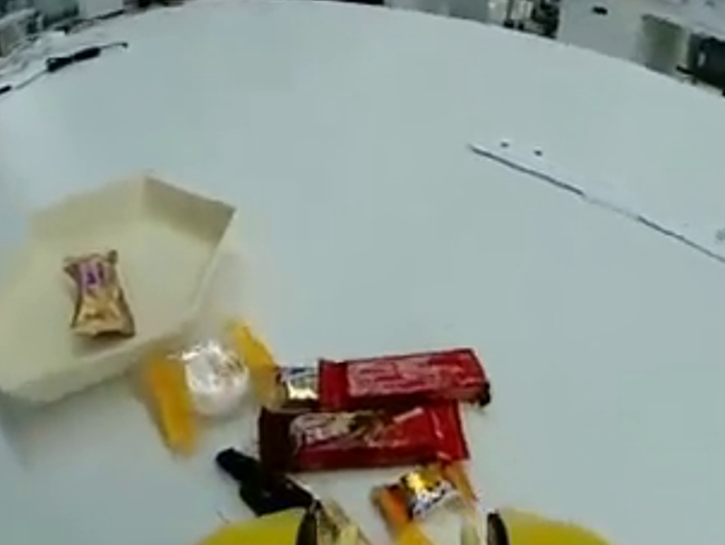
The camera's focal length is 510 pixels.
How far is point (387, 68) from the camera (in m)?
0.709
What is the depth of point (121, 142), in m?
0.512
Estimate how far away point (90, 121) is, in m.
0.579
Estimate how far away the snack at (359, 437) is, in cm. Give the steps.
Actual span ≈ 9.5 cm
Opposite edges: (260, 440), (461, 434)
Span in pixels = √((461 - 260)² + (440 - 434)²) = 201 px
Depth = focal length · actual span / span in pixels = 510 · 9.5 / 201 = 24.1 cm
